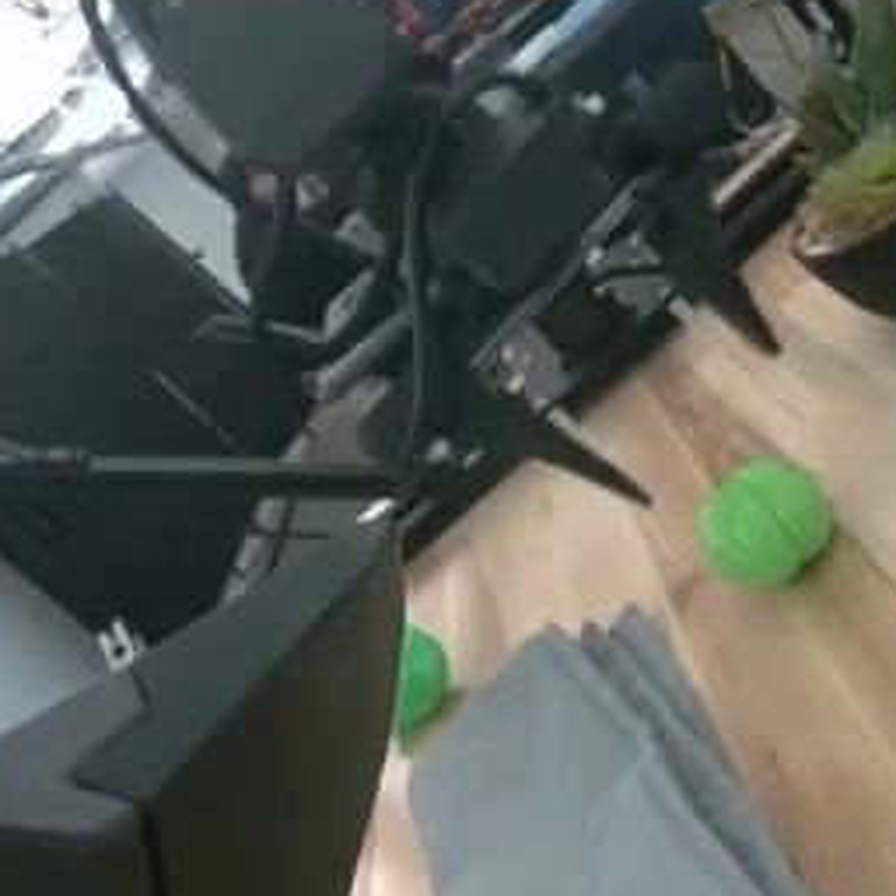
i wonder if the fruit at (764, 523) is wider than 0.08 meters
no
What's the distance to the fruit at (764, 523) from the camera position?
roughly 42.2 centimeters
